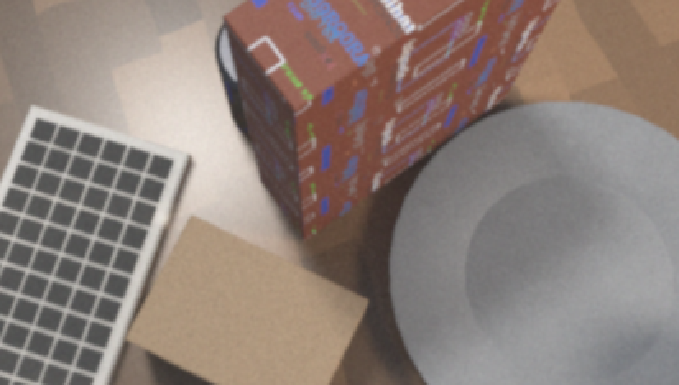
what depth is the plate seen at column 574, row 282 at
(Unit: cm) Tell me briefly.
67.2 centimeters or so.
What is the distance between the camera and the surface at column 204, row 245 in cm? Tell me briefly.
Approximately 60.7 centimeters.
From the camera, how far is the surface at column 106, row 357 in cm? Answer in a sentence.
It's about 63.9 centimeters away.
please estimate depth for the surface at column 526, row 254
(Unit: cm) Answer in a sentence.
I'd estimate 67.7 centimeters.
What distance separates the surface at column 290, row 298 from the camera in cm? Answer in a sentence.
I'd say 59.9 centimeters.
